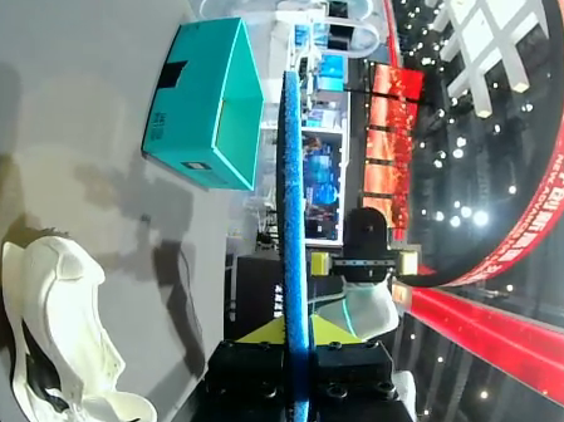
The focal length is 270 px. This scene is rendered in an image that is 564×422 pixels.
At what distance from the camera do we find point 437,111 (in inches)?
245.33

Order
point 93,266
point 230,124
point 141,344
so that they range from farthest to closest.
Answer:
point 230,124, point 141,344, point 93,266

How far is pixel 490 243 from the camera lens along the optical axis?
3959 mm

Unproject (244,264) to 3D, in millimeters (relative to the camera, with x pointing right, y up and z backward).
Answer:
(-372, -515, -2540)

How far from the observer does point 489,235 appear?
13.744 feet

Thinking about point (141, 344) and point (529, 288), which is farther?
point (529, 288)

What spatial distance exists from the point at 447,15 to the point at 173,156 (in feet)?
26.463

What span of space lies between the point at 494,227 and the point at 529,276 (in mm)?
1298

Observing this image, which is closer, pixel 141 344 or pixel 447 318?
pixel 141 344

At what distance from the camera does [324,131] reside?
283.60 inches

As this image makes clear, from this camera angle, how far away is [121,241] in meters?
0.383

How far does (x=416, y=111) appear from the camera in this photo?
6.822m

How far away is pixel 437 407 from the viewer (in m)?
4.454

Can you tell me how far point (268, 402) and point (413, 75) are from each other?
8.814m

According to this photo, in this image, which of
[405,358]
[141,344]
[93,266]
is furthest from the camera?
[405,358]

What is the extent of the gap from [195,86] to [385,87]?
7986 millimetres

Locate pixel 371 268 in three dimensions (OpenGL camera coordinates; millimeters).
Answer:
(117, -76, -334)

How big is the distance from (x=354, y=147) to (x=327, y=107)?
1420mm

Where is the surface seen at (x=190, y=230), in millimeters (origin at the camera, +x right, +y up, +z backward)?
(-244, -50, -677)

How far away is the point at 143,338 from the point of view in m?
0.428

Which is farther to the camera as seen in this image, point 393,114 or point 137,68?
point 393,114

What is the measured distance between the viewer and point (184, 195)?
2.059 ft

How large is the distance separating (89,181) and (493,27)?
6.406m
